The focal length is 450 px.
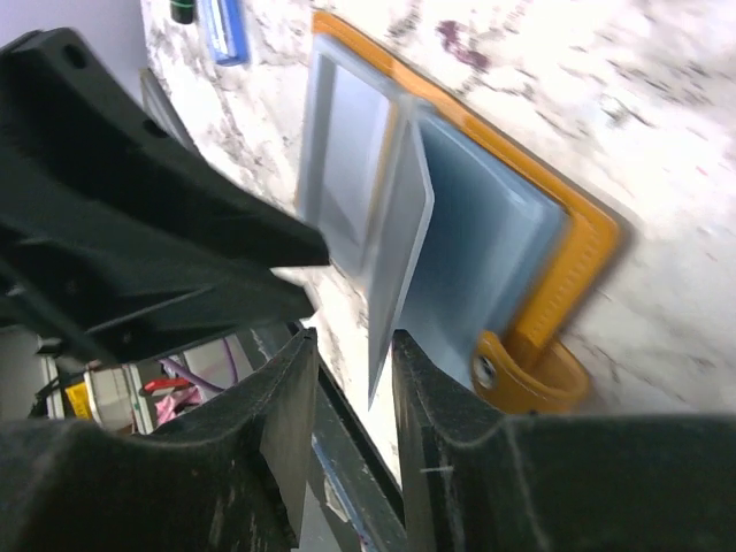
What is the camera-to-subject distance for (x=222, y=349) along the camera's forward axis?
0.556 metres

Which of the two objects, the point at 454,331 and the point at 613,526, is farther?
the point at 454,331

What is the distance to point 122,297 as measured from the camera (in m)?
0.158

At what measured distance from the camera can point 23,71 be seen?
0.471ft

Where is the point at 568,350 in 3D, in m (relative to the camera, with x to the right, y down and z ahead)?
(0.057, 0.021, 0.131)

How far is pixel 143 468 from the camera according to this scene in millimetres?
42

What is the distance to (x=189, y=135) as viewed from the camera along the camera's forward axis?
0.468m

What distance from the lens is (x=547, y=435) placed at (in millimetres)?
32

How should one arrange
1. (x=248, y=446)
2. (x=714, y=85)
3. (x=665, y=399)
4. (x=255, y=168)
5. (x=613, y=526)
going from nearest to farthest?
(x=613, y=526) → (x=248, y=446) → (x=714, y=85) → (x=665, y=399) → (x=255, y=168)

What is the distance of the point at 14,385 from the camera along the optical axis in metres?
2.196

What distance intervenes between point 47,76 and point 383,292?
0.432 ft

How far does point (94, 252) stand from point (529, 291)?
13.3cm

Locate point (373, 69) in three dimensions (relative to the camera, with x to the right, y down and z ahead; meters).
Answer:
(0.001, -0.078, 0.168)

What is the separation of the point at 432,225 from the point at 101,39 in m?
0.629

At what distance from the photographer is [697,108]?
0.296 feet

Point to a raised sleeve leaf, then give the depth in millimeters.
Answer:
(398, 265), 139 millimeters

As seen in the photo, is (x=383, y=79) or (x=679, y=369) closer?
(x=679, y=369)

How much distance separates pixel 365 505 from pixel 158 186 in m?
0.239
